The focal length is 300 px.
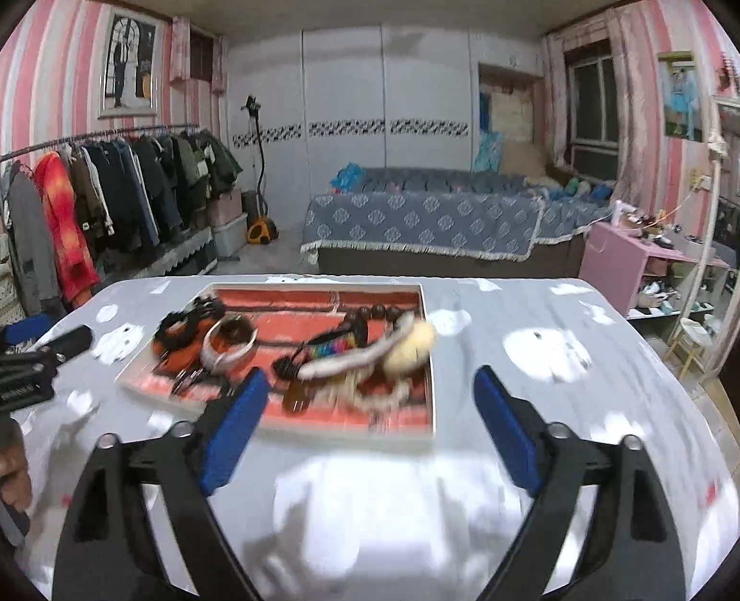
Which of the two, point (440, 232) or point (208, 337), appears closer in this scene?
point (208, 337)

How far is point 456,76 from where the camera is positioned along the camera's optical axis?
8.276ft

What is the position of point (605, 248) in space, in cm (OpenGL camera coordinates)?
(132.8, 28.3, -125.3)

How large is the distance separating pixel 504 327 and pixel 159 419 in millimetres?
410

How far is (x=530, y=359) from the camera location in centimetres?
28.7

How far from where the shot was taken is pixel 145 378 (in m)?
0.270

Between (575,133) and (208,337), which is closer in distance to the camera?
(208,337)

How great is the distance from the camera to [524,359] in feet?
0.948

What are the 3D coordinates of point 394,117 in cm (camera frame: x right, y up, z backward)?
(28.1, 204.3, -284.9)

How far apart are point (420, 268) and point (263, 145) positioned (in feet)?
8.850

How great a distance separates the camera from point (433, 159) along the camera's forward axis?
3.073m

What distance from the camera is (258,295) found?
0.426m

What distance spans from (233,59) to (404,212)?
322.9 cm

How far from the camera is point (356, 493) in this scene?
0.181 m

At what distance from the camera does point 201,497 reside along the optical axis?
0.150 ft

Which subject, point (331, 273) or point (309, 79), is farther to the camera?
point (309, 79)

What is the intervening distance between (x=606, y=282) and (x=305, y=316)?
167.9cm
